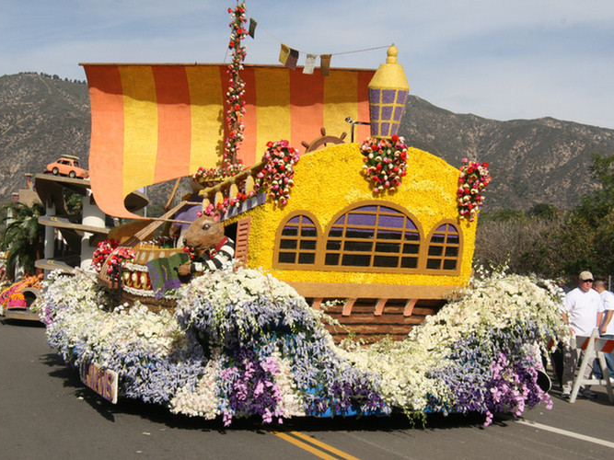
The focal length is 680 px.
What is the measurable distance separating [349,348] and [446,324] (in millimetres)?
1198

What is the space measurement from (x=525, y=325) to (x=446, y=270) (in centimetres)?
136

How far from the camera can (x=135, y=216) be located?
13.2 meters

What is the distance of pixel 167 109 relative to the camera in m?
13.4

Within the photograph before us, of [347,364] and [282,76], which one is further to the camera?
[282,76]

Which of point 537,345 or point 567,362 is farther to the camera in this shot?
point 567,362

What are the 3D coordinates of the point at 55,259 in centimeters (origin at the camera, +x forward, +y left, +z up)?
(2368, 880, -105)

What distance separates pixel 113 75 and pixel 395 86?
6880 mm

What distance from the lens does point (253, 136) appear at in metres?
13.5

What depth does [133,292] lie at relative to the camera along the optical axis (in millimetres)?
8771

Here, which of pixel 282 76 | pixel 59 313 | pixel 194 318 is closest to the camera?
pixel 194 318

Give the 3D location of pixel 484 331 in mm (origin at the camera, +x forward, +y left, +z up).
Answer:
(7341, -1922, -1101)

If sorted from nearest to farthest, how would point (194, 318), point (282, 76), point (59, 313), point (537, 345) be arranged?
1. point (194, 318)
2. point (537, 345)
3. point (59, 313)
4. point (282, 76)

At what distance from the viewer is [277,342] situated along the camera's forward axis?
6.68m

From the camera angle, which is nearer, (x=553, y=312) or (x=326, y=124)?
(x=553, y=312)

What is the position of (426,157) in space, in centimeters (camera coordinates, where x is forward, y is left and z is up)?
(816, -144, 87)

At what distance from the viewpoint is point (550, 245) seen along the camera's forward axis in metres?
30.7

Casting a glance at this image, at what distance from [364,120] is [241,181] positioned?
20.0 feet

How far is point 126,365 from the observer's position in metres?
7.08

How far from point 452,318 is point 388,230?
4.15 ft

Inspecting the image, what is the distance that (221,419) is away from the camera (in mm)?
7281

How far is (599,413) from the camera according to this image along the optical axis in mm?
8839

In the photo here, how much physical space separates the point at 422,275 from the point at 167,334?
3121 millimetres
